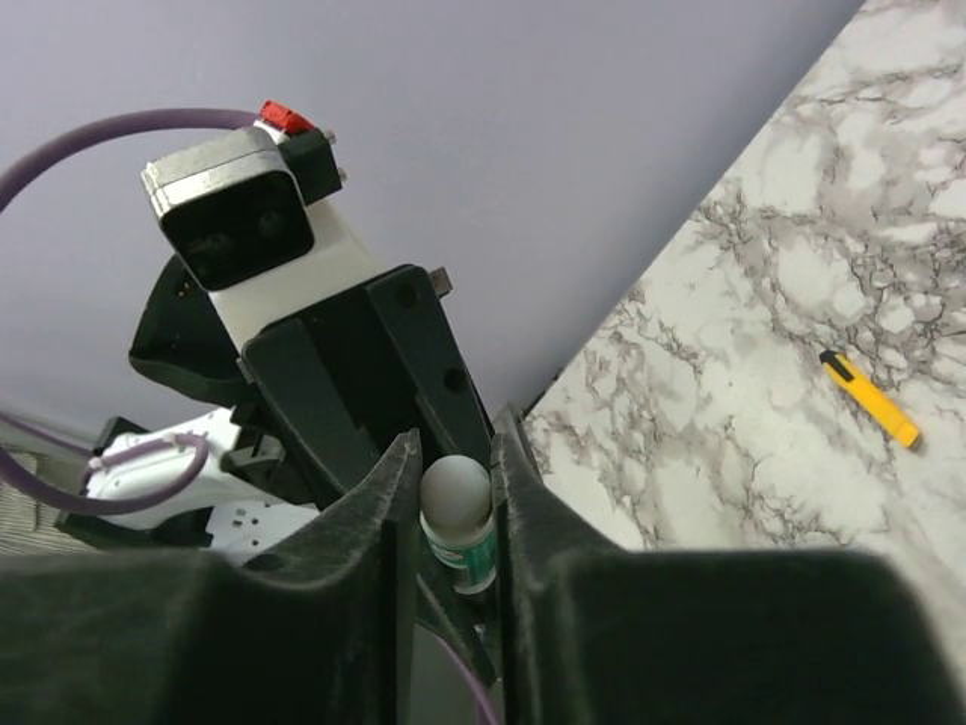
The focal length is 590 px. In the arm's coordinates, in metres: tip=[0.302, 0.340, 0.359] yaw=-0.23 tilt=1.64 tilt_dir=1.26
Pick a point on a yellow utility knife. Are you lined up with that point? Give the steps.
Yellow utility knife: pixel (870, 401)
Where the gripper would land if lowered vertically: right of the image
Error right in the image ≈ 0.020 m (measured in the arm's xy plane; from this camera angle, the point appears left of the landing spot)
Error up in the image ≈ 0.185 m
Image right, in the arm's axes = (cos(yaw), sin(yaw)) = (cos(-0.23), sin(-0.23)) = (0.974, -0.228)
Image up, in the arm's axes = (-sin(yaw), cos(yaw)) = (0.228, 0.974)
Move = error right × image right + error up × image up = 0.020 × (0.974, -0.228) + 0.185 × (0.228, 0.974) = (0.062, 0.176) m
New position = tip + move = (0.302, 0.340) + (0.062, 0.176) = (0.364, 0.516) m
Length of the move = √(0.062² + 0.176²) = 0.187 m
Lined up (within 0.02 m)? 0.187 ≥ 0.02, so no
